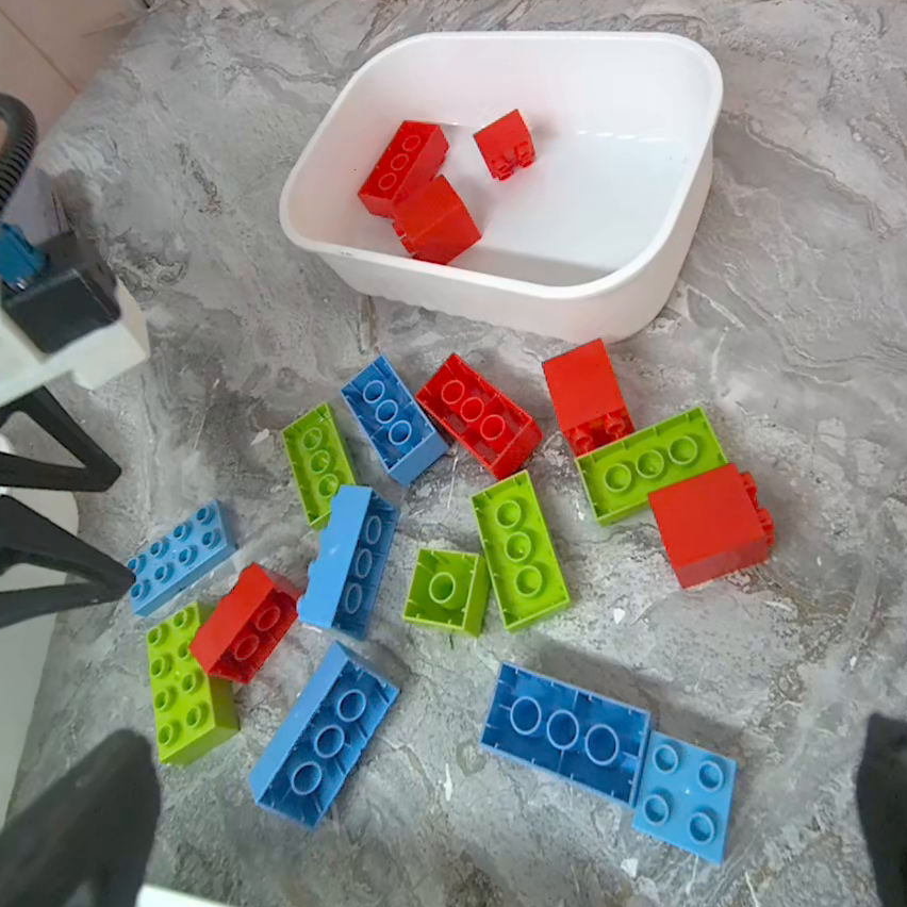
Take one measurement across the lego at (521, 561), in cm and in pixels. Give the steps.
True span: about 6.4 cm
Opposite edges: (496, 484), (540, 620)
Apparent span = sqrt((540 - 496)^2 + (620 - 484)^2) = 143 px
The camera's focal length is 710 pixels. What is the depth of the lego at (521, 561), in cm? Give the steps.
Depth = focal length * true span / apparent span = 710 * 6.4 / 143 = 31.8 cm
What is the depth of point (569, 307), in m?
0.335
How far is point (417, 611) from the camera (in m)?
0.329
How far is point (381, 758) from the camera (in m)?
0.321
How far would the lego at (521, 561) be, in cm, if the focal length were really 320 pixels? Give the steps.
Depth = focal length * true span / apparent span = 320 * 6.4 / 143 = 14.3 cm
